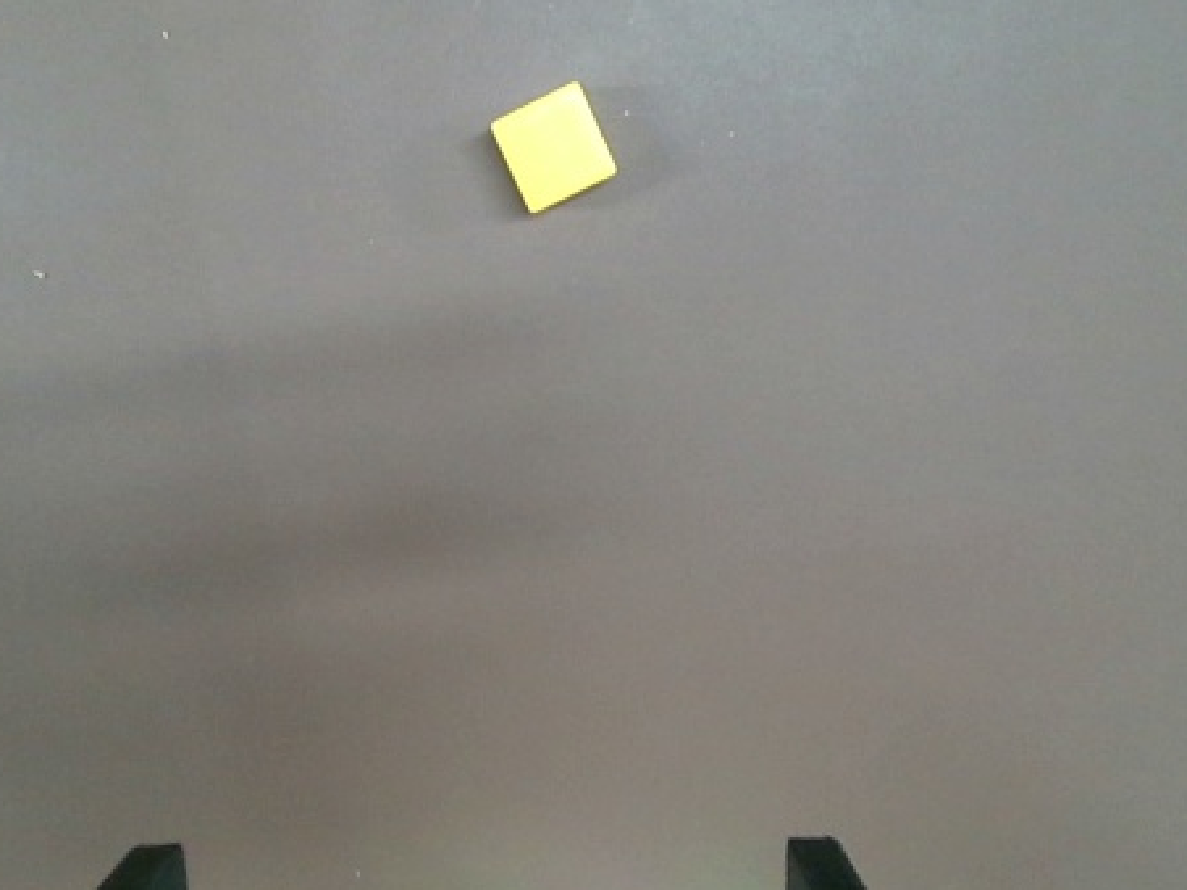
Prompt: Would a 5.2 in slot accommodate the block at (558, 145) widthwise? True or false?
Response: True

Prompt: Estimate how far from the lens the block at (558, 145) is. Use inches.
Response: 20

